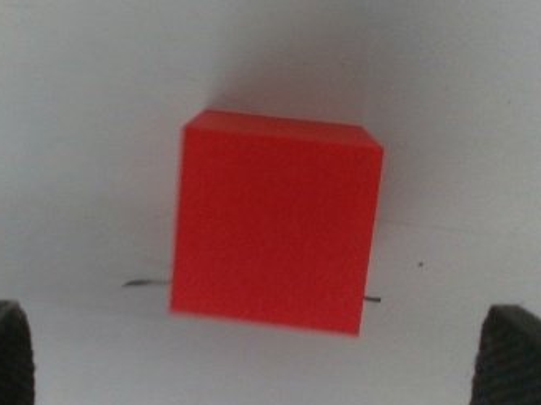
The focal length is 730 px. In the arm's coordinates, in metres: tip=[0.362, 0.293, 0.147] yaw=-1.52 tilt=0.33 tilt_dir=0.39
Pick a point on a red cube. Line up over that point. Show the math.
Red cube: pixel (279, 175)
Going straight down, the gripper lands at: (262, 291)
Offset right in the picture ≈ 0.004 m
Offset up in the picture ≈ 0.028 m
Picture right, in the arm's axes = (cos(yaw), sin(yaw)) = (cos(-1.52), sin(-1.52)) = (0.051, -0.999)
Picture up, in the arm's axes = (-sin(yaw), cos(yaw)) = (0.999, 0.051)
Move = offset right × picture right + offset up × picture up = 0.004 × (0.051, -0.999) + 0.028 × (0.999, 0.051) = (0.028, -0.003) m
Goal = tip + move = (0.362, 0.293) + (0.028, -0.003) = (0.390, 0.290) m
Length of the move = √(0.028² + (-0.003)²) = 0.028 m
Lined up to begin with (within 0.02 m)? 0.028 ≥ 0.02, so no
